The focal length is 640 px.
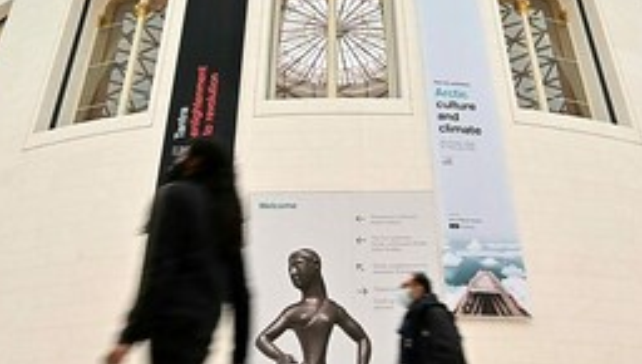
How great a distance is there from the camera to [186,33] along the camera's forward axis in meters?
12.4

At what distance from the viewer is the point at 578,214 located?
10.8 metres

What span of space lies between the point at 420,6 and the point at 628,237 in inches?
227

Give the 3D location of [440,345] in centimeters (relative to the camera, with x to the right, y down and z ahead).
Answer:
(77, 105, 411)

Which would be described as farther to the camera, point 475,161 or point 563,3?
point 563,3

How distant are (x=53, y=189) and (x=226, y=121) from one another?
3.35 metres

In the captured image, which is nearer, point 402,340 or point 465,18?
point 402,340

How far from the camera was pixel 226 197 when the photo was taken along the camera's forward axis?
273 centimetres

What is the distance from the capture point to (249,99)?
38.7 feet

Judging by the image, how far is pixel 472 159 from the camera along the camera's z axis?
10.8 metres

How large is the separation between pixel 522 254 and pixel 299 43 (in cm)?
1369

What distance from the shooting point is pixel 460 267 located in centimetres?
976

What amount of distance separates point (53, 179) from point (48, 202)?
1.61ft

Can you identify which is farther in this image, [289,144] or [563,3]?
[563,3]

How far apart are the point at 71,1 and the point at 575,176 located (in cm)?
1158

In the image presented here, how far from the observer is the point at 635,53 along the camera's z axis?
13891 mm

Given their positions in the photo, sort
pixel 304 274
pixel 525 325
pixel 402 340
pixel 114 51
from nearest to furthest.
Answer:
pixel 402 340, pixel 304 274, pixel 525 325, pixel 114 51

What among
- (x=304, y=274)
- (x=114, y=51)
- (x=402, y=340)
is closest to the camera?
(x=402, y=340)

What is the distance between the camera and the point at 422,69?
1198 centimetres

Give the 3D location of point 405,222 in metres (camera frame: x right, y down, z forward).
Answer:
(1.32, 0.63, 10.04)

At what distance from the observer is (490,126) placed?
11.2 m

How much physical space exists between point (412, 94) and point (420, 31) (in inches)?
57.1

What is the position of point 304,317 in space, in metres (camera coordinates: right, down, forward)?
(-0.21, 1.81, 8.52)
